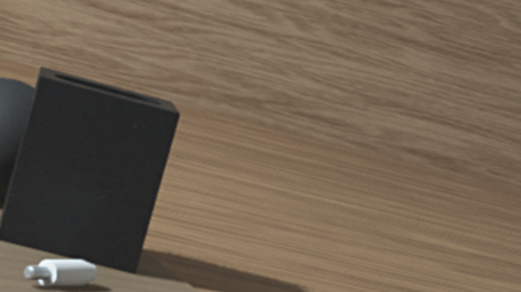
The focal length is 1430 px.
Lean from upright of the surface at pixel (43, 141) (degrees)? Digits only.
0

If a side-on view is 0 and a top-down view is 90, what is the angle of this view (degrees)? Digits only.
6

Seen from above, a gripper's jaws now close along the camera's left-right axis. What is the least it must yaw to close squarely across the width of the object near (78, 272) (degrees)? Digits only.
34

